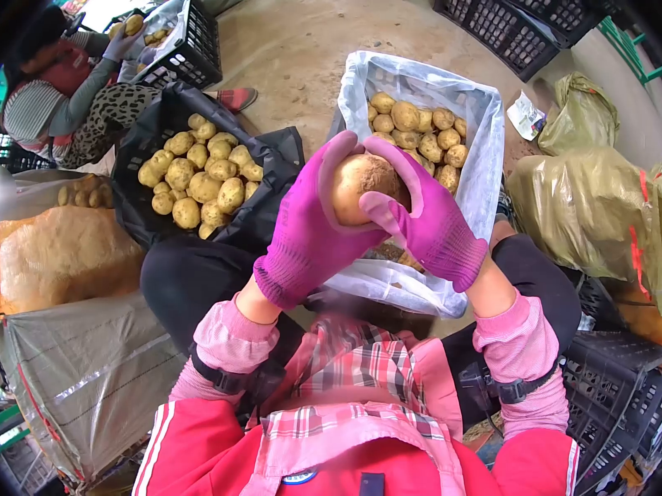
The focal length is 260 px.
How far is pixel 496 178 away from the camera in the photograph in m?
0.40

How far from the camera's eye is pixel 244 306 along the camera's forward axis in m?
0.24

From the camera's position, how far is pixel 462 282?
0.662 feet

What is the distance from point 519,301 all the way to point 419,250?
0.396 feet

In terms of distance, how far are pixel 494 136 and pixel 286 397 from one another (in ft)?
2.01

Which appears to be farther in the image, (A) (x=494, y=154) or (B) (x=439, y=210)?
(A) (x=494, y=154)

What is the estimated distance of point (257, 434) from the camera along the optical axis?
20.0 cm

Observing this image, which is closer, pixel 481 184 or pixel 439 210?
pixel 439 210

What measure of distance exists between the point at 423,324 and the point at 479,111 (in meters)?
0.60

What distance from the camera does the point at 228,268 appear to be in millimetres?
335

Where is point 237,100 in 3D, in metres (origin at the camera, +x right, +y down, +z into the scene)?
(-0.308, -0.498, 0.705)

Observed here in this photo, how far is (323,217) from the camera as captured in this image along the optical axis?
0.707 feet

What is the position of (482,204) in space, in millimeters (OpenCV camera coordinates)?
(281, -87, 409)

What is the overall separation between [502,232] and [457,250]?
0.40 meters

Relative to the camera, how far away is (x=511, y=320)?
0.19 metres

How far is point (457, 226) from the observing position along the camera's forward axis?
0.20 metres

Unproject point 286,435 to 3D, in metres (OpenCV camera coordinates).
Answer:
(-0.048, 0.194, 0.209)

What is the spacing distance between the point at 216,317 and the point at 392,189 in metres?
0.23

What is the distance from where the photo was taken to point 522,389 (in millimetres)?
188

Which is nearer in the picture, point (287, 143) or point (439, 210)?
point (439, 210)

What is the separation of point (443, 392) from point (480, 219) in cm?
30.8
